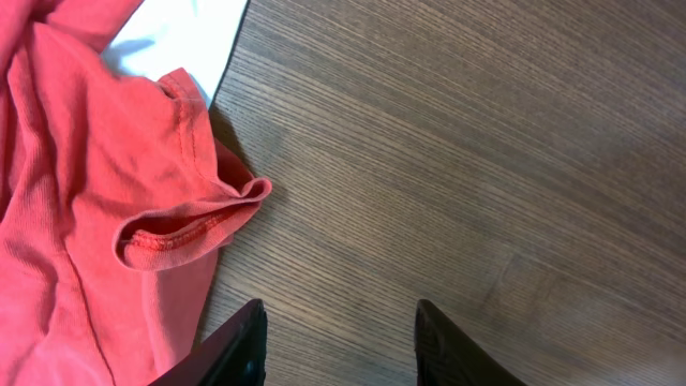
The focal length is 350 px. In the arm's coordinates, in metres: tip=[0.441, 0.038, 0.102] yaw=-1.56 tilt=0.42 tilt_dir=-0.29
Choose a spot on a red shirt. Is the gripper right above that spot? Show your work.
Red shirt: at (130, 194)
Spot straight below the gripper: (316, 240)
Offset right in the picture ≈ -0.098 m
Offset up in the picture ≈ 0.027 m
Picture right, in the arm's axes = (cos(yaw), sin(yaw)) = (cos(-1.56), sin(-1.56)) = (0.011, -1.000)
Picture up, in the arm's axes = (-sin(yaw), cos(yaw)) = (1.000, 0.011)
Move = offset right × picture right + offset up × picture up = -0.098 × (0.011, -1.000) + 0.027 × (1.000, 0.011) = (0.026, 0.098) m
New position = tip + move = (0.441, 0.038) + (0.026, 0.098) = (0.467, 0.136) m
Distance to move = √(0.026² + 0.098²) = 0.101 m
Lined up (within 0.02 m)? 0.101 ≥ 0.02, so no
